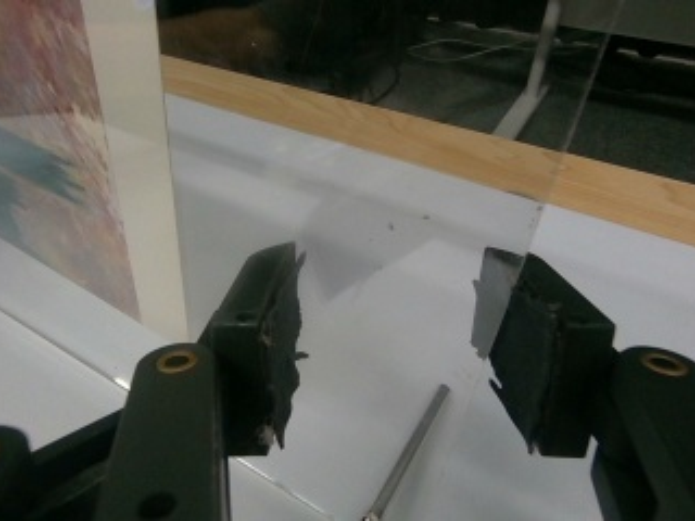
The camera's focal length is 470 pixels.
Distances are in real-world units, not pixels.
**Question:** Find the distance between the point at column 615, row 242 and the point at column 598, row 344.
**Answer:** 0.219 m.

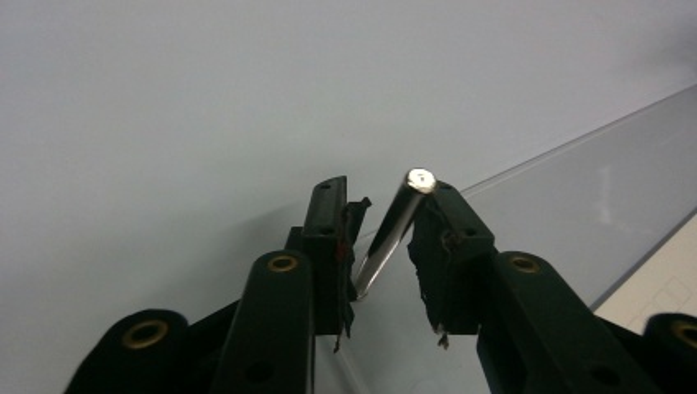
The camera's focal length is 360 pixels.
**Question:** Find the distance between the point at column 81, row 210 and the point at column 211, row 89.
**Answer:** 0.071 m.

